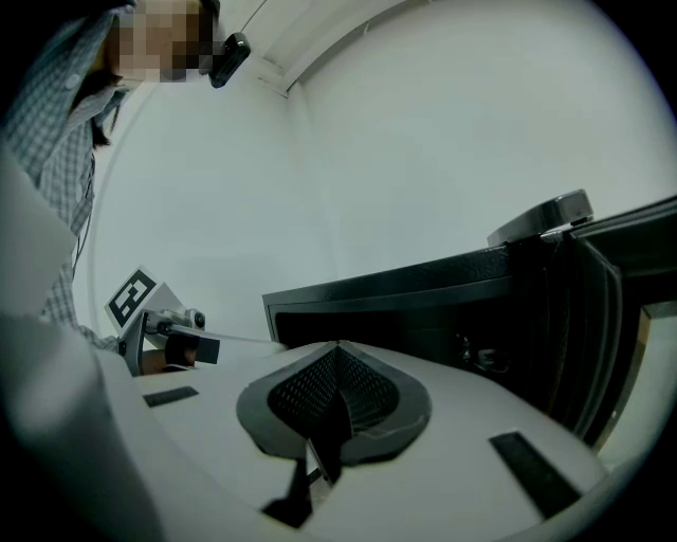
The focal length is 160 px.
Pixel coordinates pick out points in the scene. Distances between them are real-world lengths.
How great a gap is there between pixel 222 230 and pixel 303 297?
1.641ft

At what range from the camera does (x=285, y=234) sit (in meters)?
0.695

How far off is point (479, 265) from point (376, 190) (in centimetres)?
59.0

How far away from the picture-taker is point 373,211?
1.977 ft

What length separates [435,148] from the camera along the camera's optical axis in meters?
0.431

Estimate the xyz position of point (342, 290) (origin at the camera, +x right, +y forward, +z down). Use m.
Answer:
(0.004, 0.159, 0.024)

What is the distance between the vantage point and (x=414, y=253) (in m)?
0.521

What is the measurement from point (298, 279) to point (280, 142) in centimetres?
81.7

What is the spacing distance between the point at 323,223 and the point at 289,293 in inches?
23.65

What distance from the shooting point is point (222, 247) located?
0.483 m

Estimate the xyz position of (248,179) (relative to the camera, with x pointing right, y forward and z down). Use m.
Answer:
(-0.395, 0.596, -0.384)

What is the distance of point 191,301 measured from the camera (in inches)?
14.95

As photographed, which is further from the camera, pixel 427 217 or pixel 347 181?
pixel 347 181

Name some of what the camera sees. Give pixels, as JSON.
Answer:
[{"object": "fridge", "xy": [444, 308]}, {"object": "open door", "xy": [624, 276]}]

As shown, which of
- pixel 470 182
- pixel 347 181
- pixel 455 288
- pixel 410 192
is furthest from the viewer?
pixel 347 181

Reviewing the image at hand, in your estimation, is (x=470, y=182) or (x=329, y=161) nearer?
(x=470, y=182)

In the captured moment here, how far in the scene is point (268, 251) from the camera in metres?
0.617

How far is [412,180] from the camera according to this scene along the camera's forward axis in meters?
0.500
